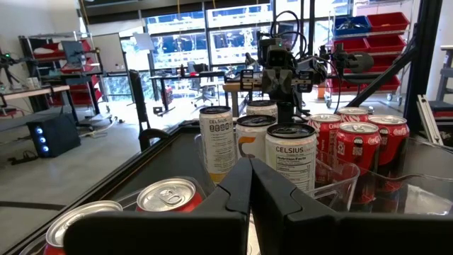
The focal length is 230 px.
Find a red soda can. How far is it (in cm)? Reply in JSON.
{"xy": [352, 114], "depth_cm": 42.9}
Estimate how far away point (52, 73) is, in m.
3.503
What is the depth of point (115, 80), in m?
4.106
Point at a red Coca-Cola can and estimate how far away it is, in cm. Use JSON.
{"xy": [170, 195], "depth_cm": 24.3}
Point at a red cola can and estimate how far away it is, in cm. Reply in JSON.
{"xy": [357, 141], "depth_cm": 35.2}
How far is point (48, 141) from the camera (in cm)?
292.7
